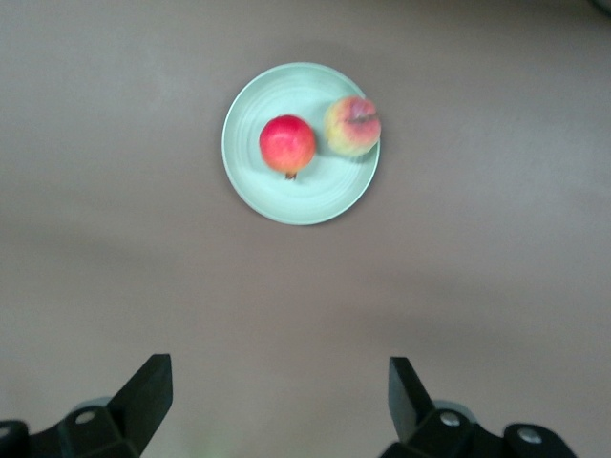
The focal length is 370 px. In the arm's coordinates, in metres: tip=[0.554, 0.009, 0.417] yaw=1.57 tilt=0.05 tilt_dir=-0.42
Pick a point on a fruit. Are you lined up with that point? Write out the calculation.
Fruit: at (353, 128)
Going straight down, the gripper lands at: (303, 226)
Error right in the picture ≈ 0.069 m
Error up in the picture ≈ 0.139 m
Picture right, in the arm's axes = (cos(yaw), sin(yaw)) = (cos(1.57), sin(1.57)) = (0.001, 1.000)
Picture up, in the arm's axes = (-sin(yaw), cos(yaw)) = (-1.000, 0.001)
Move = error right × picture right + error up × picture up = 0.069 × (0.001, 1.000) + 0.139 × (-1.000, 0.001) = (-0.139, 0.069) m
Goal = tip + move = (0.554, 0.009) + (-0.139, 0.069) = (0.415, 0.078) m
Distance to move = √((-0.139)² + 0.069²) = 0.155 m
Lined up (within 0.02 m)? 0.155 ≥ 0.02, so no
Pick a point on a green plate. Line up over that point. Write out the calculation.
Green plate: at (326, 188)
Going straight down, the gripper lands at: (303, 226)
Error right in the picture ≈ 0.035 m
Error up in the picture ≈ 0.059 m
Picture right, in the arm's axes = (cos(yaw), sin(yaw)) = (cos(1.57), sin(1.57)) = (0.001, 1.000)
Picture up, in the arm's axes = (-sin(yaw), cos(yaw)) = (-1.000, 0.001)
Move = error right × picture right + error up × picture up = 0.035 × (0.001, 1.000) + 0.059 × (-1.000, 0.001) = (-0.059, 0.035) m
Goal = tip + move = (0.554, 0.009) + (-0.059, 0.035) = (0.495, 0.044) m
Distance to move = √((-0.059)² + 0.035²) = 0.069 m
Lined up before moving (within 0.02 m)? 0.069 ≥ 0.02, so no
